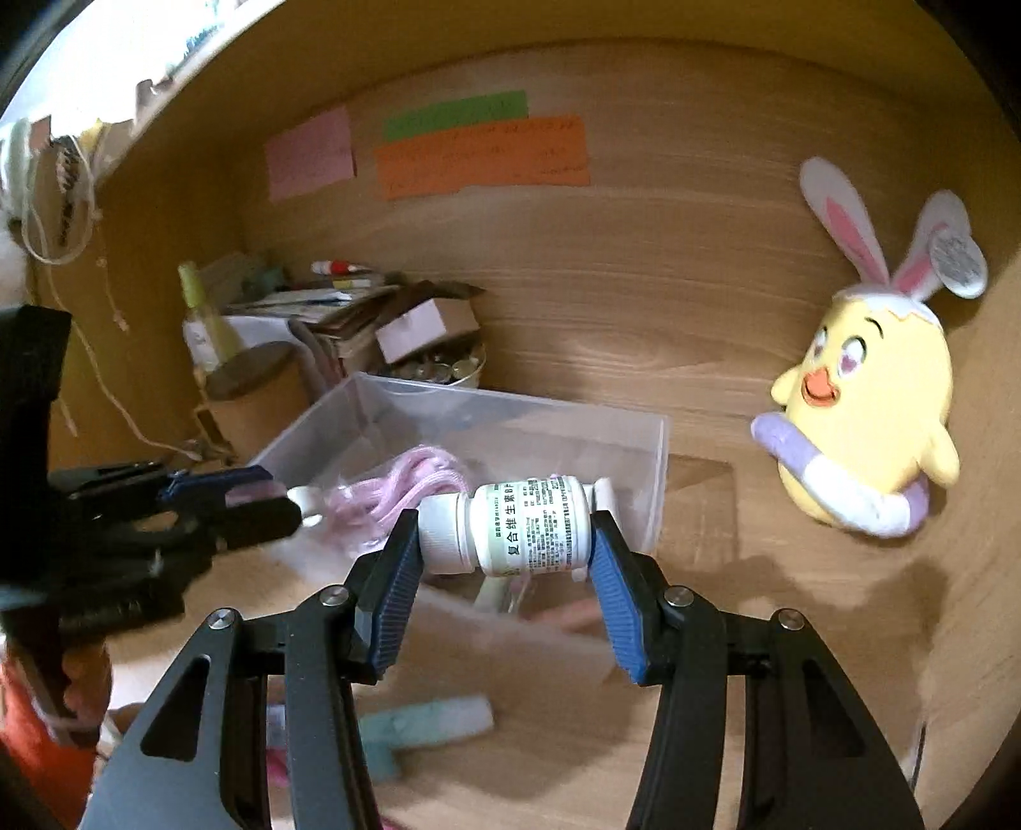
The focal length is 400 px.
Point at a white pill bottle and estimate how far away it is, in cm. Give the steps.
Location: (529, 525)
Edges: (418, 524), (590, 526)
Apparent size = sqrt((590 - 418)**2 + (526 - 524)**2) = 172 px
True size ~ 4.9 cm
Depth = focal length * true size / apparent size = 400 * 4.9 / 172 = 11.4 cm
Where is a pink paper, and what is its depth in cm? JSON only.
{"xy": [310, 157], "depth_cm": 33.7}
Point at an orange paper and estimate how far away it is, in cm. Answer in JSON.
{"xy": [522, 150], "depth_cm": 28.2}
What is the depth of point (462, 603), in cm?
15.5
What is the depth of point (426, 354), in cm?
36.1
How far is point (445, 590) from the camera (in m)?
0.24
